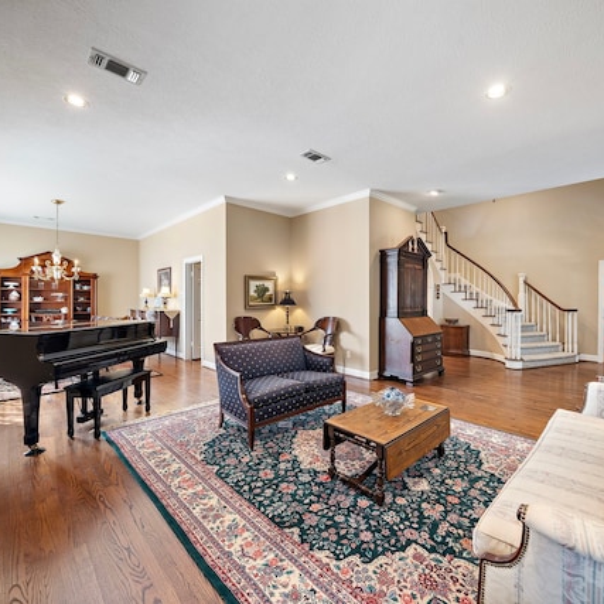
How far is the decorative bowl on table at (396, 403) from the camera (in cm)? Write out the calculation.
Edges: (373, 400), (414, 400)
Actual size ≈ 31.0 cm
Size in the image = 414 - 373 = 41 px
Focal length ≈ 340 px
Depth = focal length × actual size / size in the image = 340 × 31.0 / 41 = 257.1 cm
